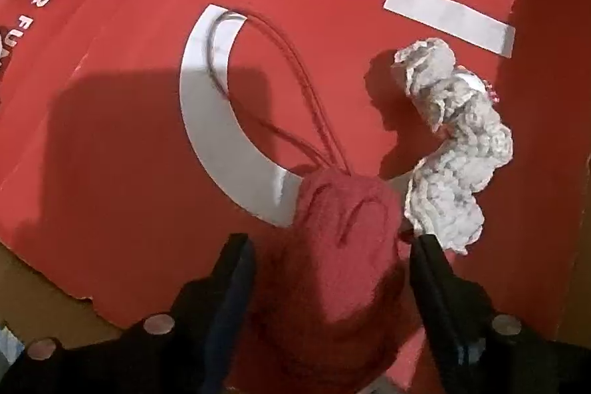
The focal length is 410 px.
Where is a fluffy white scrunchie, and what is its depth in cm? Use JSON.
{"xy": [449, 96], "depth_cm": 12.3}
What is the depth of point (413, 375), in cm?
12.3
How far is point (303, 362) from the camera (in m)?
0.097
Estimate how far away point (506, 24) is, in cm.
18.5
